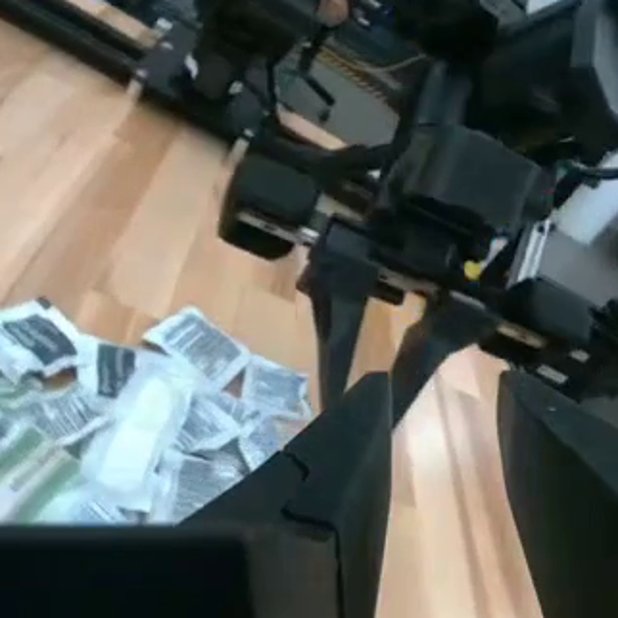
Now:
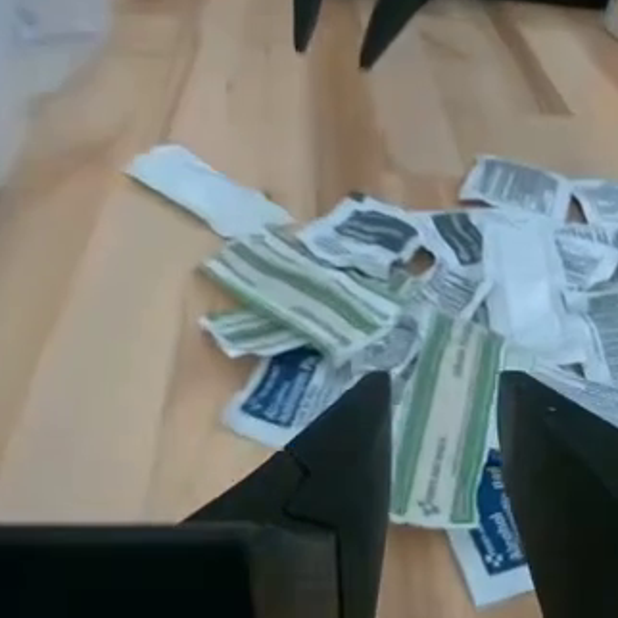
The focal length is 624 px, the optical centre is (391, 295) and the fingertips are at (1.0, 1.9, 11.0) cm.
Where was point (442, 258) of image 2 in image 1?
[82, 383]
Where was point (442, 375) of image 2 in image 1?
[1, 484]
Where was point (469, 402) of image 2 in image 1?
[10, 514]
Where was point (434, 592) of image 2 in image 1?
out of view
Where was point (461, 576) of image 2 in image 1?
out of view
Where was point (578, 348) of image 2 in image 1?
[147, 498]
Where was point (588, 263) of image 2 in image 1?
[209, 430]
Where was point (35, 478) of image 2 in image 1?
out of view
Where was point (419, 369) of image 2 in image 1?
out of view
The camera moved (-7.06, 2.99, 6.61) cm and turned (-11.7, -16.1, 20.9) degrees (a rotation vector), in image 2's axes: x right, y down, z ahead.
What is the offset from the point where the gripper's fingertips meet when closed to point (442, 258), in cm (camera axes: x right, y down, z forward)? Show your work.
Match in image 1: (82, 383)
Lens distortion: small
With the camera's turn undone = (82, 383) rotated by (11.7, 16.1, -20.9) degrees = (303, 319)
Shift in x = 303 − 442 = -139 px
Pixels from centre = 303 − 391 = -88 px
Depth = (focal length × move right − pixels from centre × move ahead) / shift = (624 × (-7.06) − (-88) × 6.61) / (-139) = (-4405.44 − (-581.68)) / (-139) = -3823.76 / (-139) = 27.5 cm
Right of the camera = (x − centre x) × depth / focal length = (442 − 391) × 27.5 / 624 = 2.2 cm
Down from the camera = (y − centre y) × depth / focal length = (258 − 295) × 27.5 / 624 = -1.6 cm
Offset = (right, down, depth) − fingertips = (2.2, -1.6, 27.5) − (1.0, 1.9, 11.0) = (1.2, -3.5, 16.5) cm
Between the fingers? no
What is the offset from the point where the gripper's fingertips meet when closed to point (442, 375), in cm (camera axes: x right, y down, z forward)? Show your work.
Match in image 1: (1, 484)
Lens distortion: small
With the camera's turn undone = (1, 484) rotated by (11.7, 16.1, -20.9) degrees = (278, 418)
Shift in x = 278 − 442 = -164 px
Pixels from centre = 278 − 391 = -113 px
Depth = (focal length × move right − pixels from centre × move ahead) / shift = (624 × (-7.06) − (-113) × 6.61) / (-164) = (-4405.44 − (-746.93)) / (-164) = -3658.51 / (-164) = 22.3 cm
Right of the camera = (x − centre x) × depth / focal length = (442 − 391) × 22.3 / 624 = 1.8 cm
Down from the camera = (y − centre y) × depth / focal length = (375 − 295) × 22.3 / 624 = 2.9 cm
Offset = (right, down, depth) − fingertips = (1.8, 2.9, 22.3) − (1.0, 1.9, 11.0) = (0.8, 1.0, 11.3) cm
Between the fingers? no
